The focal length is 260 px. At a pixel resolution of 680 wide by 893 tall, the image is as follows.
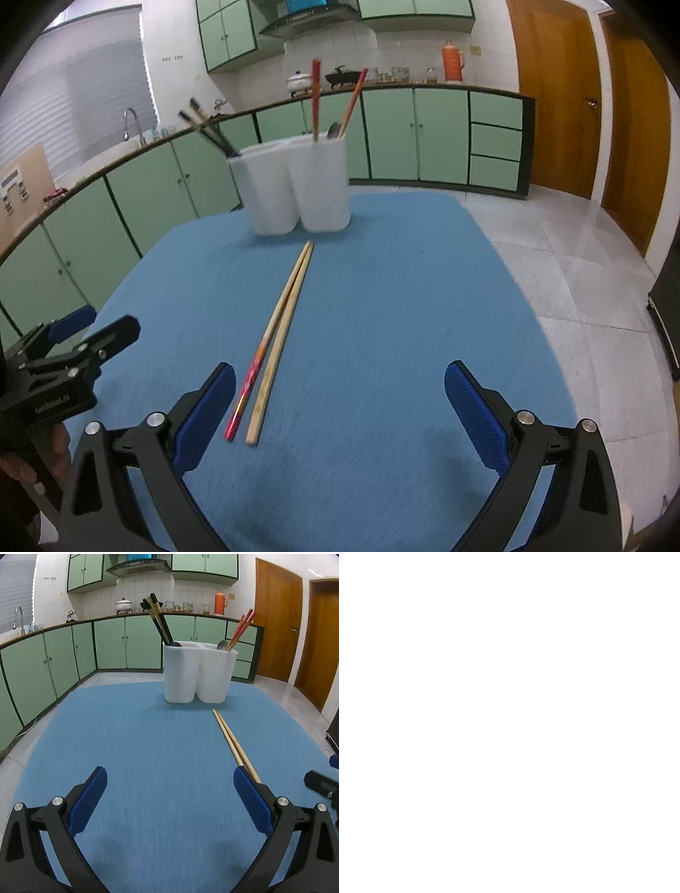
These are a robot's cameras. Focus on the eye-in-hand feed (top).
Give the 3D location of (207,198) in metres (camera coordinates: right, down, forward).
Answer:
(-0.895, -0.611, 1.533)

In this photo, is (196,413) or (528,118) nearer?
(196,413)

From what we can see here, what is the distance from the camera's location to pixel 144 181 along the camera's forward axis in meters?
1.061

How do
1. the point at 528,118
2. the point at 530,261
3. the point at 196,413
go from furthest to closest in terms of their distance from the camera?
the point at 528,118 → the point at 530,261 → the point at 196,413

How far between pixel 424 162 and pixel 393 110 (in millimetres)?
427

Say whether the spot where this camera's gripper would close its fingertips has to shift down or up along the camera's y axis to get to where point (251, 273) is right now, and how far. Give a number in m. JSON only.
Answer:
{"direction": "up", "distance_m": 0.054}

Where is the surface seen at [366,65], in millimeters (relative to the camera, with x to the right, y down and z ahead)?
(219, -1905, 1604)

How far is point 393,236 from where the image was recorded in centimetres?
30.4

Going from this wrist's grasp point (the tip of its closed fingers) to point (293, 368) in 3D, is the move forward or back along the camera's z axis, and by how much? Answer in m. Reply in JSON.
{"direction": "forward", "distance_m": 0.054}

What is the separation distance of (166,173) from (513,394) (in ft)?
5.653

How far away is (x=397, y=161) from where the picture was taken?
5.485 feet

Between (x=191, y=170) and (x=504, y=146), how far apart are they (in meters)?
2.042

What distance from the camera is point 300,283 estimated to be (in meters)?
0.254

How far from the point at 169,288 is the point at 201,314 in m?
0.102

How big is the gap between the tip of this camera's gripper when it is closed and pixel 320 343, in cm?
7.2

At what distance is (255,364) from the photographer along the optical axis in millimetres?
184

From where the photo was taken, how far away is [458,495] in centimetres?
9.8

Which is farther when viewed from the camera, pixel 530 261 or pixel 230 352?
pixel 530 261

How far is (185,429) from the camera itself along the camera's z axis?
0.202ft

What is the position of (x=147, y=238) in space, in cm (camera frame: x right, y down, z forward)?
(-109.9, -29.3, 117.9)

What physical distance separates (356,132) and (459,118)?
0.733m

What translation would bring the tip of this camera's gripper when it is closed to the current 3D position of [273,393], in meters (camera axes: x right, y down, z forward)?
(-0.047, 0.036, 0.039)

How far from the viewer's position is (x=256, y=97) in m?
2.090

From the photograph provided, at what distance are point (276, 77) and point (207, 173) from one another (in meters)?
1.388

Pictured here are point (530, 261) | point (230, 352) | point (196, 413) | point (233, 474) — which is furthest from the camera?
point (530, 261)

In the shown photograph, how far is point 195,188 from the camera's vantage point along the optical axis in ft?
4.638
